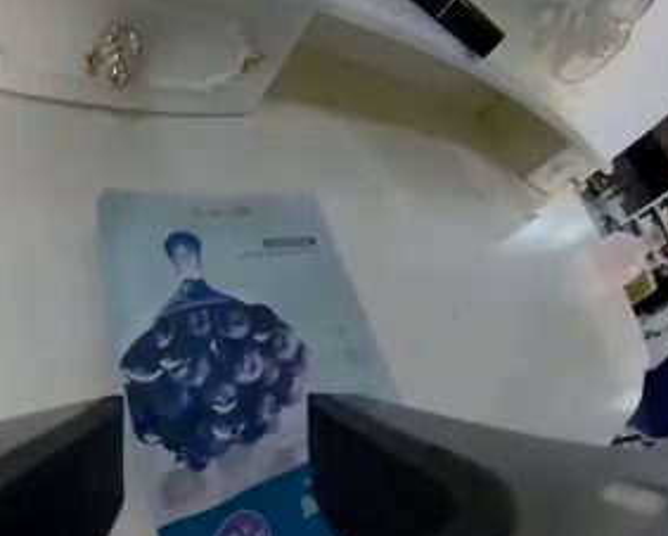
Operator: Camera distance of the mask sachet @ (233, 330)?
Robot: approx. 14.2 centimeters
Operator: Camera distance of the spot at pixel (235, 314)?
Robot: approx. 14.5 centimeters
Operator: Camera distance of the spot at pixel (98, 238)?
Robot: approx. 11.9 centimeters
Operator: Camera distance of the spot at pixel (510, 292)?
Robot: approx. 32.0 centimeters
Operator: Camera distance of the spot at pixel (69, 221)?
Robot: approx. 11.5 centimeters
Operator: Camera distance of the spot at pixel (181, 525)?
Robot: approx. 10.2 centimeters
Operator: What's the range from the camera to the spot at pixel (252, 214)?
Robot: approx. 17.5 centimeters
